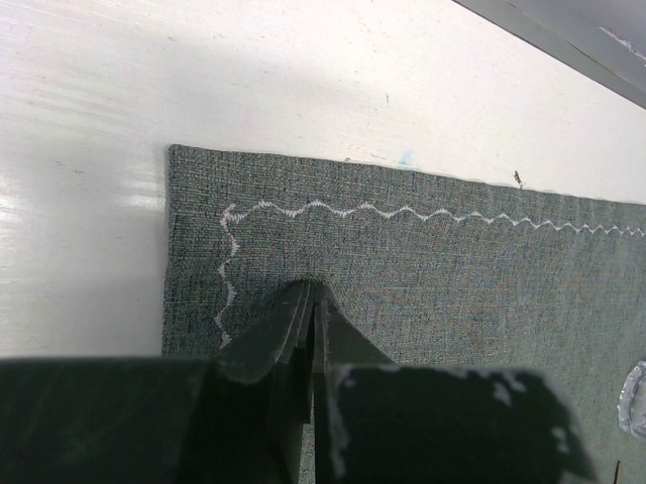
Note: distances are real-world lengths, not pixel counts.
measured distance point (474,186) to point (409,350): 9 cm
closest between point (271,209) and point (474,186): point (271,209)
point (604,425) or point (280,162) farther away: point (604,425)
point (65,144) z distance from camera: 10 cm
camera range to point (431,40): 17 cm
